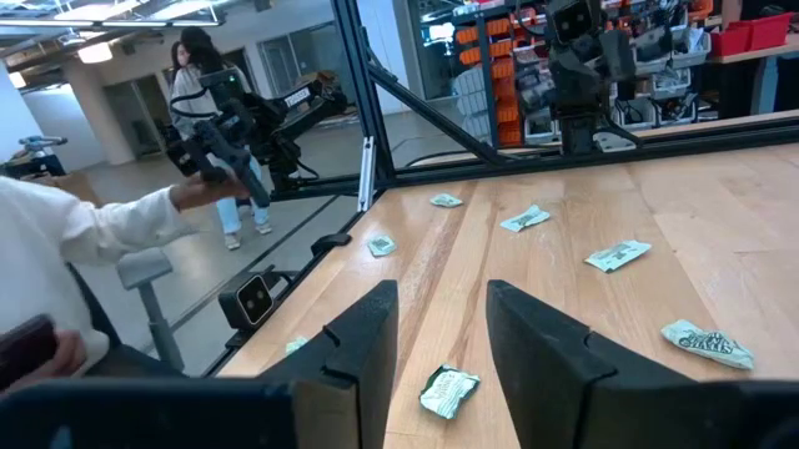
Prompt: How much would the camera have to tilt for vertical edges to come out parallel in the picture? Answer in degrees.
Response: 23°

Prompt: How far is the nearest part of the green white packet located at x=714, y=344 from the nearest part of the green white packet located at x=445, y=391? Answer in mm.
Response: 142 mm

